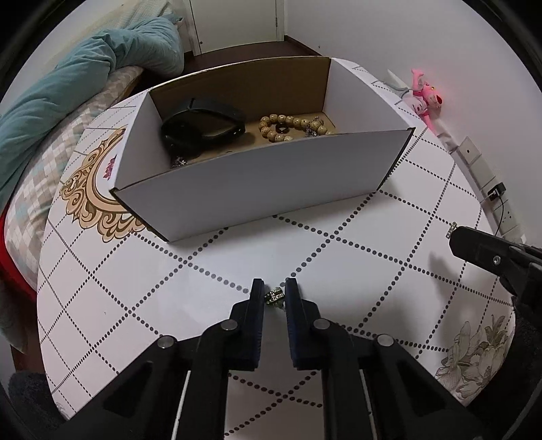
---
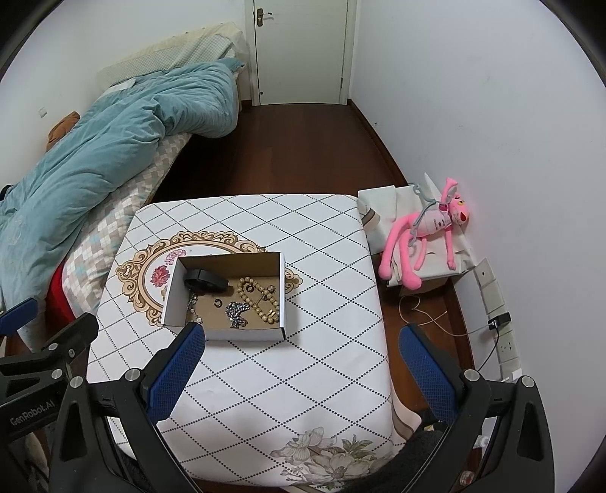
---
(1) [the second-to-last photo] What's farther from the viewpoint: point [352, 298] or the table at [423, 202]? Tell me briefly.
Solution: My answer is the table at [423, 202].
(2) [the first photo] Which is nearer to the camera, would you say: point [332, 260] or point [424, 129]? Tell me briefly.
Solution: Pretty sure it's point [332, 260].
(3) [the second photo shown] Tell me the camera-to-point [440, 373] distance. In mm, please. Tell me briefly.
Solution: Roughly 67 mm.
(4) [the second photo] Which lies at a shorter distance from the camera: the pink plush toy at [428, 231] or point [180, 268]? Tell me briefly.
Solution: Point [180, 268] is closer.
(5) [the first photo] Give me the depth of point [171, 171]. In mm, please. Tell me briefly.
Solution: About 83 mm from the camera.
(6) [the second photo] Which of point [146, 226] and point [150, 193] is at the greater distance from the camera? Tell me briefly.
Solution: Point [150, 193], it's more distant.
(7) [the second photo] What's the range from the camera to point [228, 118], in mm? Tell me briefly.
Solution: Point [228, 118] sits about 1085 mm away.
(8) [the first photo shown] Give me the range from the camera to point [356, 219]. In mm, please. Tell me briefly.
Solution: That's 147 mm.
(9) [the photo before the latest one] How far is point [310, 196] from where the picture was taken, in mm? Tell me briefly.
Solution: 138 mm or so.
